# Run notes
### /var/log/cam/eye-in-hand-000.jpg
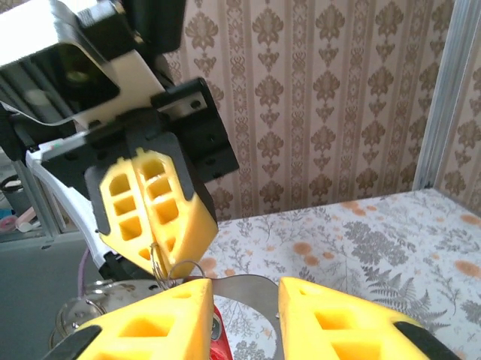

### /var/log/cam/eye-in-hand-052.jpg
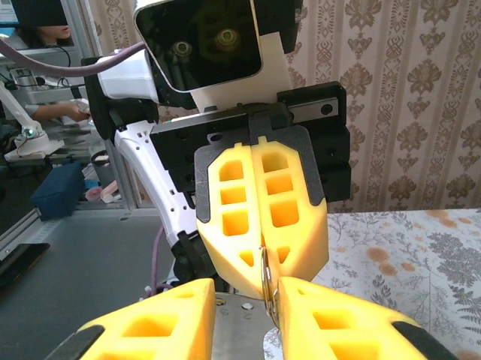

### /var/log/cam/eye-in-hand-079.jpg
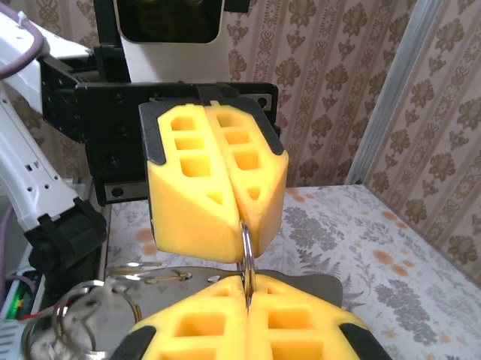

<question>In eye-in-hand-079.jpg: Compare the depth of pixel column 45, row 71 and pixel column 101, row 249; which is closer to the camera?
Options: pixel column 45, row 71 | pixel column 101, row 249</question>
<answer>pixel column 45, row 71</answer>
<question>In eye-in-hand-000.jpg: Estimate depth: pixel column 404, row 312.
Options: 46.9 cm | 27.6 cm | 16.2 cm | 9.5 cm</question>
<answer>46.9 cm</answer>
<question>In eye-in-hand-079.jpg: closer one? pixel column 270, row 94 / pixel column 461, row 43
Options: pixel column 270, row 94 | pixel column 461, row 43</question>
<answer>pixel column 270, row 94</answer>
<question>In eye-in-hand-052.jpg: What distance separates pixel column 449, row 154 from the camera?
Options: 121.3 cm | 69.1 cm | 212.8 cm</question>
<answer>69.1 cm</answer>
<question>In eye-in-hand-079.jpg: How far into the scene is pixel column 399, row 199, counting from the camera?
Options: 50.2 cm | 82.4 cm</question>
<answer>82.4 cm</answer>
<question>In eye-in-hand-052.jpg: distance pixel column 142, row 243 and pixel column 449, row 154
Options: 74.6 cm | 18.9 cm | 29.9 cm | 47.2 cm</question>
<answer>74.6 cm</answer>
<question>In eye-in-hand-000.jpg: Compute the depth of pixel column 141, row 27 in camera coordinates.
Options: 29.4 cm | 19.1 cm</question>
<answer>19.1 cm</answer>
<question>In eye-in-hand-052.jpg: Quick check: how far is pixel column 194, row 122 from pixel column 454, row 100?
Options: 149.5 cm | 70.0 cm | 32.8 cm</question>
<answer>70.0 cm</answer>
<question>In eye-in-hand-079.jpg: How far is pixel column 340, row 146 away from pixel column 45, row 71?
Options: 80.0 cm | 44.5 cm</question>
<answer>80.0 cm</answer>
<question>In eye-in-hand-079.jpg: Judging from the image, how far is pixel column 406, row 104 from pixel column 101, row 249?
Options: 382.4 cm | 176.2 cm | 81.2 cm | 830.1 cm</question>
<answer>81.2 cm</answer>
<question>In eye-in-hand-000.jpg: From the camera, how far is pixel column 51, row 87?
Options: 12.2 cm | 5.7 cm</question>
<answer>12.2 cm</answer>
